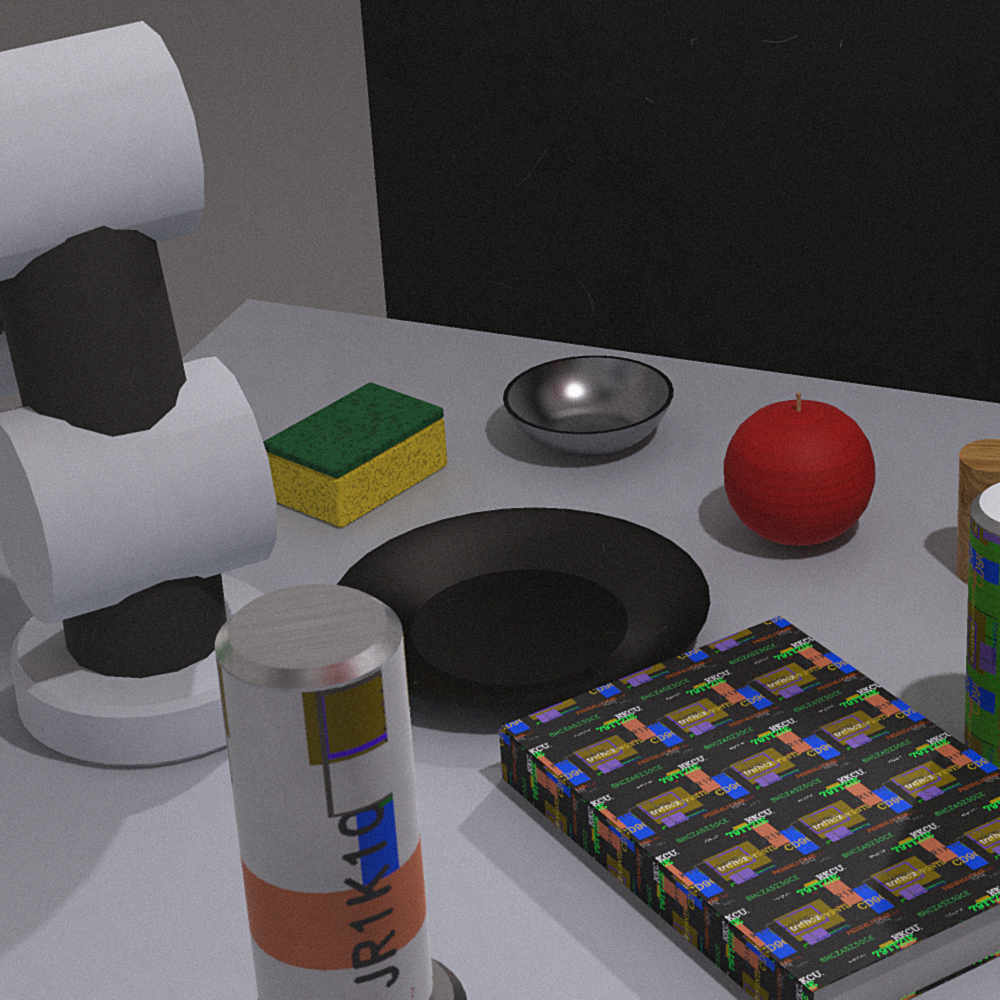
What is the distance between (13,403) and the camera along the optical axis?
379.1cm

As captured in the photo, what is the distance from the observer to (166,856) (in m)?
1.347

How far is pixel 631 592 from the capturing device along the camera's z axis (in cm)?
151.4

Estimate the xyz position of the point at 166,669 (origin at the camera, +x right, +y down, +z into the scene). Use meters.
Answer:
(-0.162, 0.083, 1.417)

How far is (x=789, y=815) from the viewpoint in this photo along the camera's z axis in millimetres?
1297

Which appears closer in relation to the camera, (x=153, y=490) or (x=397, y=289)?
(x=153, y=490)

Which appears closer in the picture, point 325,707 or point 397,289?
point 325,707

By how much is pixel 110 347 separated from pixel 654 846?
1.126 feet

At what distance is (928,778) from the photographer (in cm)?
131.6

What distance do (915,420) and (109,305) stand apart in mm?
531

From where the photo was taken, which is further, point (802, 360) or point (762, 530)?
point (802, 360)

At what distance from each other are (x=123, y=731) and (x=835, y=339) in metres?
0.727

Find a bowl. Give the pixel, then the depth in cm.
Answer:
(588, 403), 170.1 cm

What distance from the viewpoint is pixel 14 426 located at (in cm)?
136.3

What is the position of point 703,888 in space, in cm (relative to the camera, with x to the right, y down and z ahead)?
(8.8, 16.7, 125.4)

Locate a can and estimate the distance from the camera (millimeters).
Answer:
[325,795], 815 millimeters

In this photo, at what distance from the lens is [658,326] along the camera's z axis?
2.010 meters

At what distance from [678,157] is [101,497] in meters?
0.700

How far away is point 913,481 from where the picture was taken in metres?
1.613
